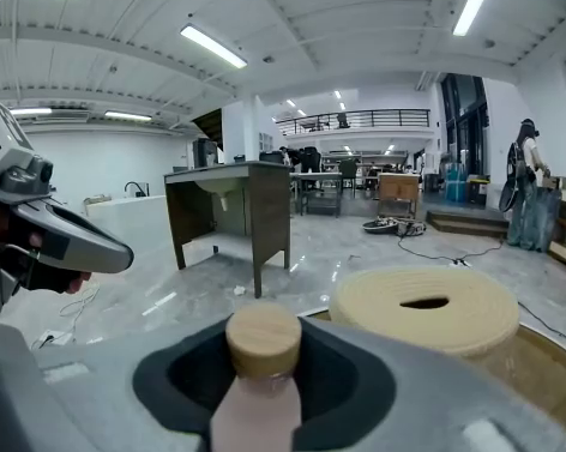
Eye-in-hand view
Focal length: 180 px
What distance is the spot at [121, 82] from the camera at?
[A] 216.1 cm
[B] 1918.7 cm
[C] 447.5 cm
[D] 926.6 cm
A
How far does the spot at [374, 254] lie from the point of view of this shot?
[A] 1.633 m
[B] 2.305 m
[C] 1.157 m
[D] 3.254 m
A
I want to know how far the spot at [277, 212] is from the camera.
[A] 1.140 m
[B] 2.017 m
A
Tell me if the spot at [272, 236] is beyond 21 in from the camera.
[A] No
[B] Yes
B
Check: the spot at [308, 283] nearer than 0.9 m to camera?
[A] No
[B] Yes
A
